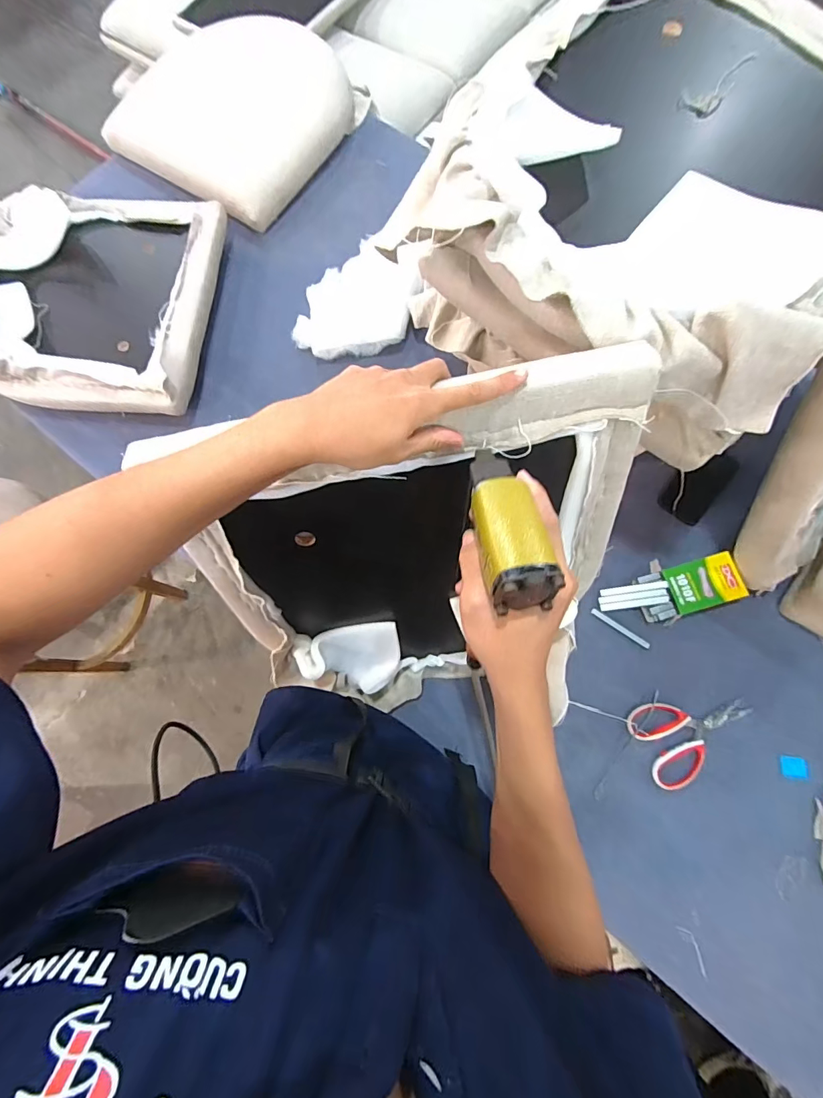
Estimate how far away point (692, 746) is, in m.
0.67
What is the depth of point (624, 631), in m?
0.71
